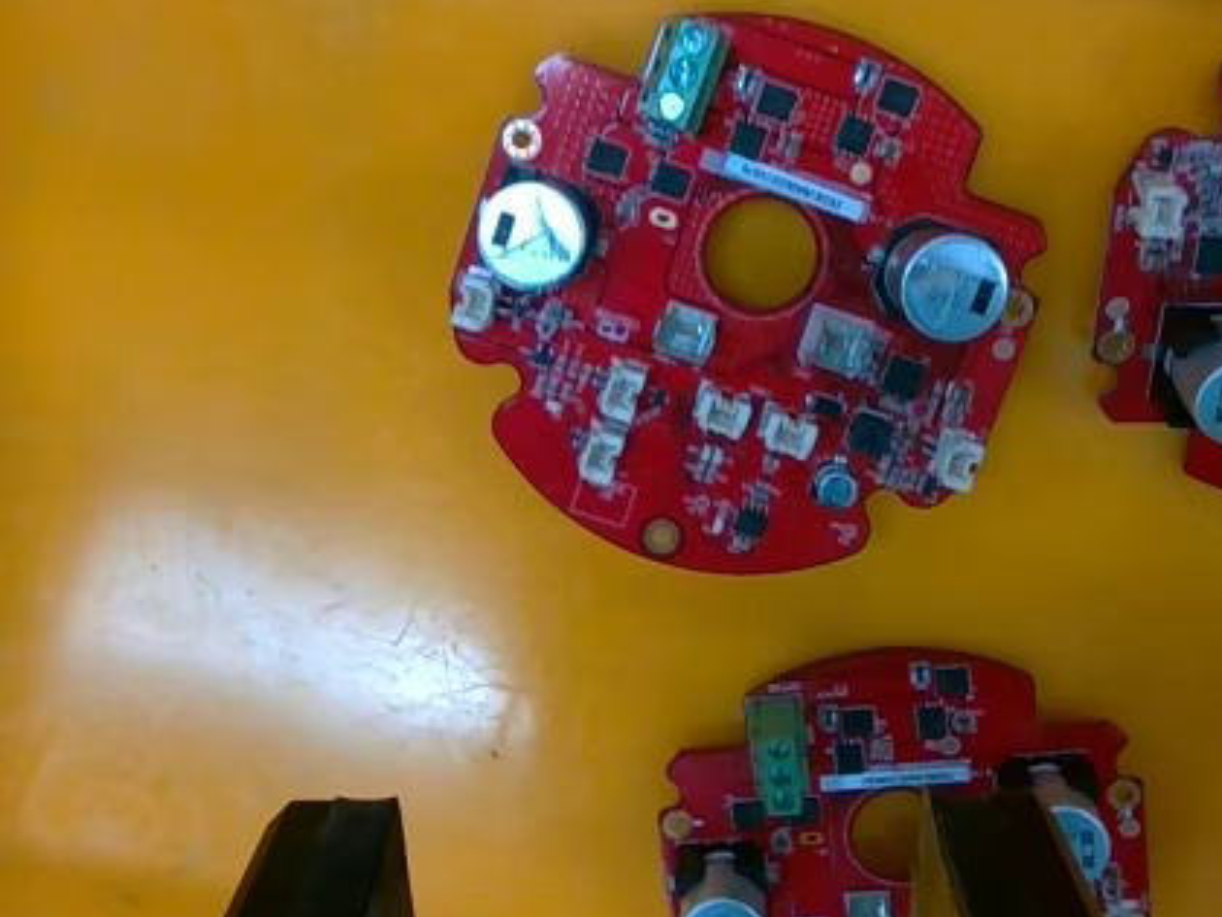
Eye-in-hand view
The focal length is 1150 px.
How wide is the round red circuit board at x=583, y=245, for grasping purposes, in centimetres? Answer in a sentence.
The round red circuit board at x=583, y=245 has a width of 9.0 cm.
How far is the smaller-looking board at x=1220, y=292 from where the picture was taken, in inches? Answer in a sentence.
Seen from the camera, the smaller-looking board at x=1220, y=292 lies at a depth of 7.1 in.
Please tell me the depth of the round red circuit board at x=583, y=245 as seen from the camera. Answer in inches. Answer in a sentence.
In this image, the depth of the round red circuit board at x=583, y=245 is roughly 6.6 in.
